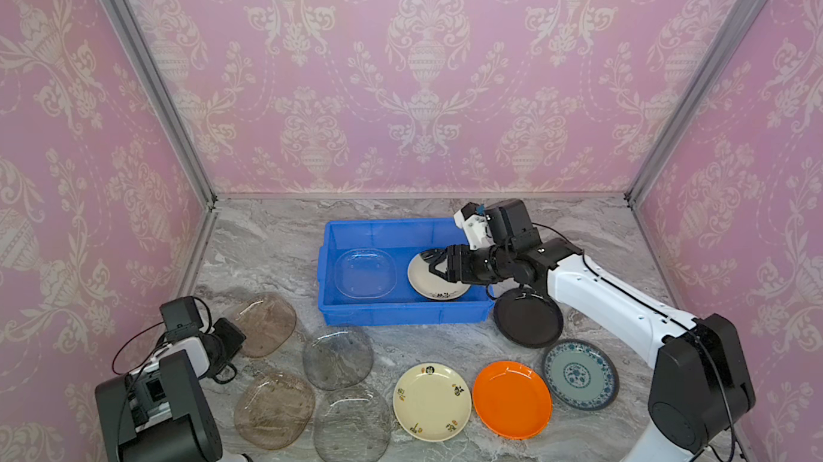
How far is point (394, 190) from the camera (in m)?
1.264
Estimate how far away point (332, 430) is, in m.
0.842
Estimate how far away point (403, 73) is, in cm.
98.8
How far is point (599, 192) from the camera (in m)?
1.273
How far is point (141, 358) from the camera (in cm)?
96.6
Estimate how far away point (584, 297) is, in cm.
57.9
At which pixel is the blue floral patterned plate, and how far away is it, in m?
(580, 374), 0.907 m
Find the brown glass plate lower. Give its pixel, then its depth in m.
(272, 410), 0.870 m
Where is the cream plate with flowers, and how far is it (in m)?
(432, 402), 0.866 m
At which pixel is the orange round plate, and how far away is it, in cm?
(512, 401), 86.2 cm
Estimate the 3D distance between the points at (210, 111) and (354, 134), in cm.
34.8
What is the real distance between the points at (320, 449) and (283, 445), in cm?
6.9
